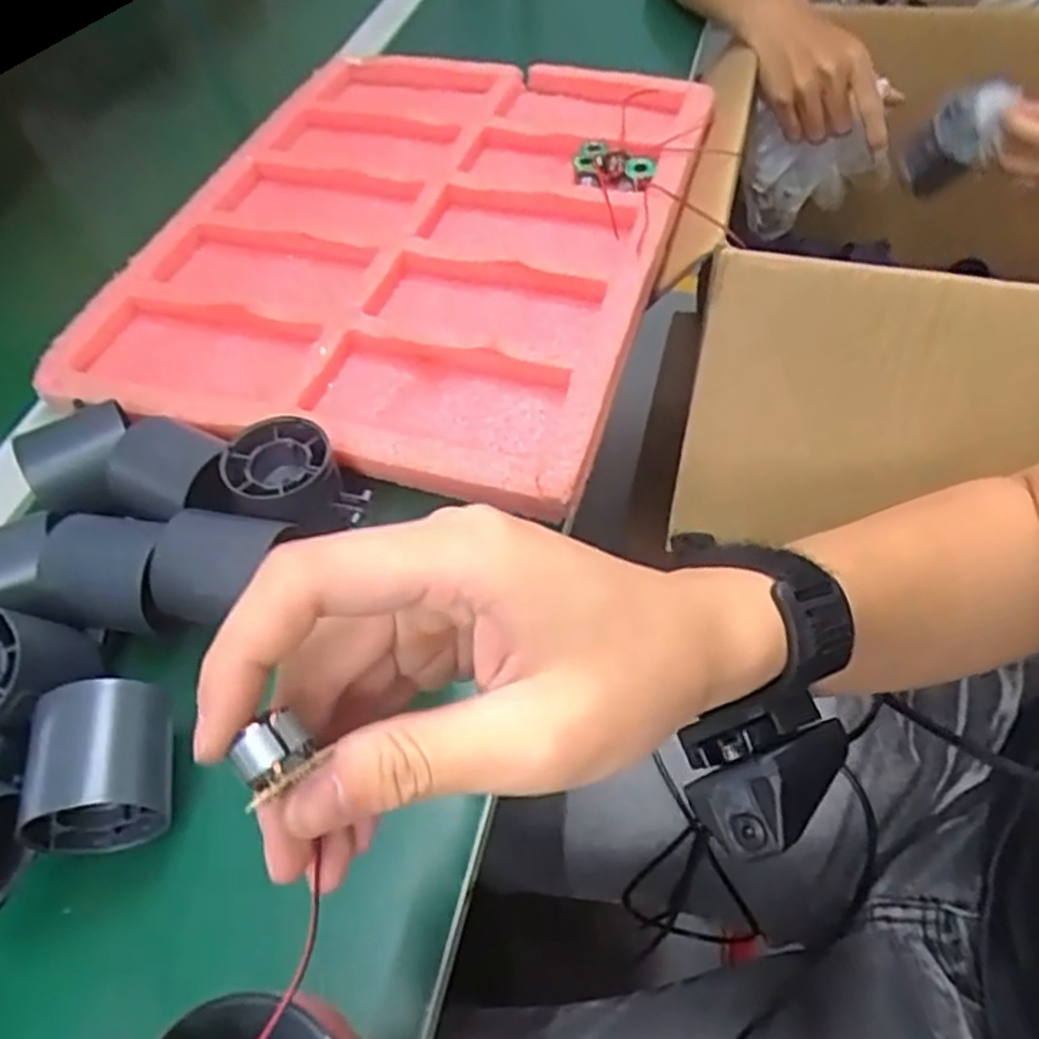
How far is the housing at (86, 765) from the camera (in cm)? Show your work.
Edges: (94, 678), (94, 854)
Real span ≈ 7.3 cm
Apparent span = 854 − 678 = 176 px
Focal length ≈ 810 px
Distance from the camera = focal length × real span ÷ apparent span = 810 × 7.3 ÷ 176 = 33.6 cm
